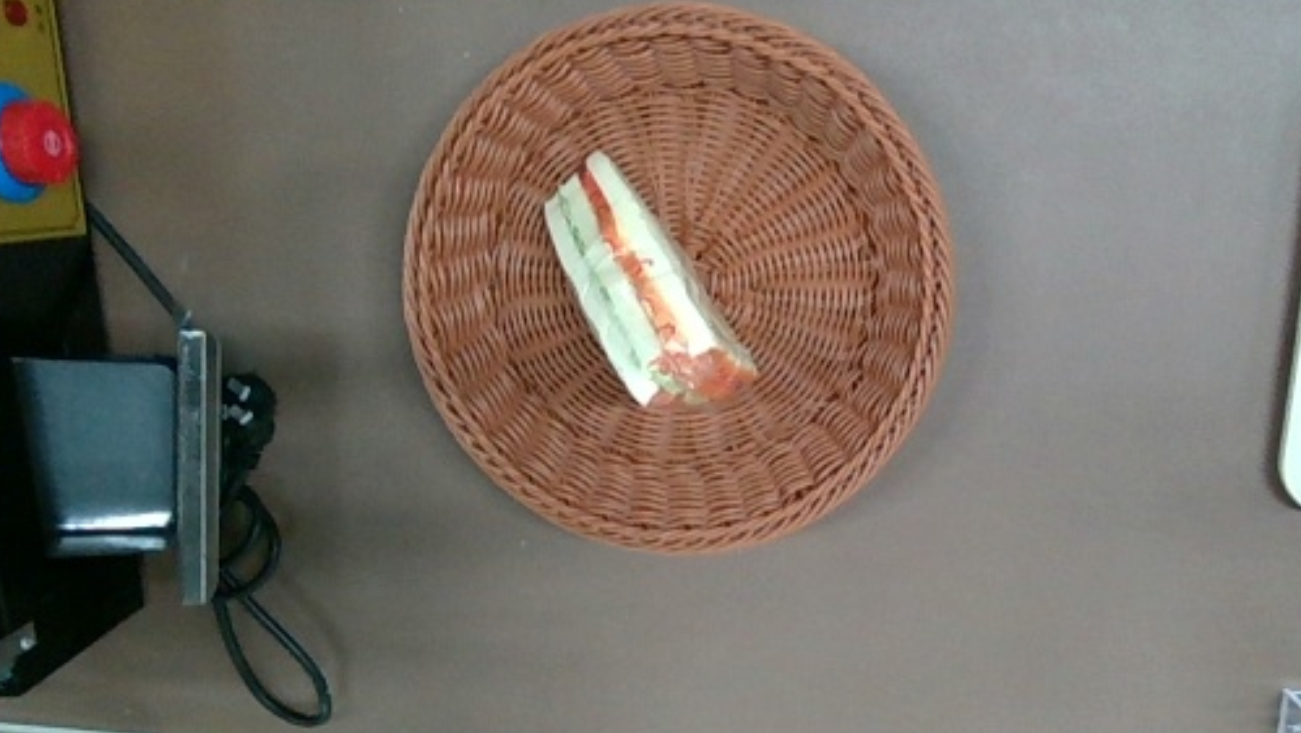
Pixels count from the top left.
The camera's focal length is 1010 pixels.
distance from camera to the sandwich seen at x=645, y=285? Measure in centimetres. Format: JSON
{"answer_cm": 49.4}
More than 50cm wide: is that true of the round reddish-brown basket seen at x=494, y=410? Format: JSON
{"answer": false}
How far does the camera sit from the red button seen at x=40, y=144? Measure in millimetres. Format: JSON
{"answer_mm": 504}
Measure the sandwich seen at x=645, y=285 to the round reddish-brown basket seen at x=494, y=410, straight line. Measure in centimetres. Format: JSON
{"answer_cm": 13.7}
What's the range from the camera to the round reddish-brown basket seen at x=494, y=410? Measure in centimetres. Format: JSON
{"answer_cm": 57.1}
